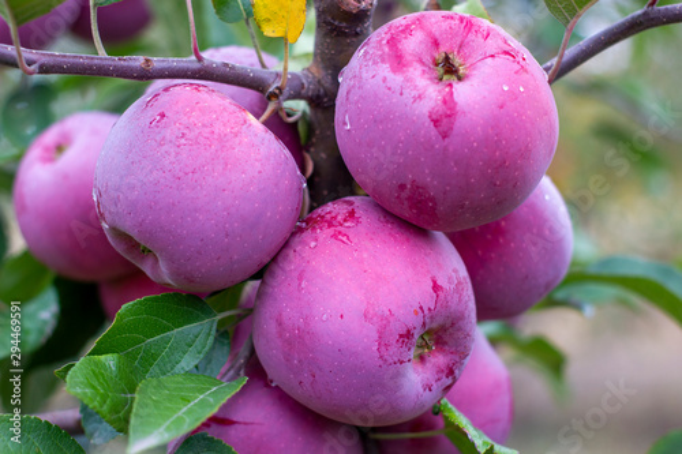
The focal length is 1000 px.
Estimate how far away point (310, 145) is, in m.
0.394
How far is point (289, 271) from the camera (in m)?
0.350
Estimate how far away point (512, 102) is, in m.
0.330
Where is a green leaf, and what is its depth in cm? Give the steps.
Position in the image: (161, 333)
Edges: (87, 353), (216, 323)
Span in the image = sqrt((216 - 87)^2 + (353 - 323)^2) = 132 px
Real span ≈ 4.7 cm
Depth = focal length * real span / span in the image = 1000 * 4.7 / 132 = 35.6 cm
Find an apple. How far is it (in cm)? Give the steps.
Position in the image: (363, 314)
Edges: (303, 221), (426, 409)
Span in the image = sqrt((426 - 303)^2 + (409 - 221)^2) = 225 px
Real span ≈ 7.8 cm
Depth = focal length * real span / span in the image = 1000 * 7.8 / 225 = 34.7 cm
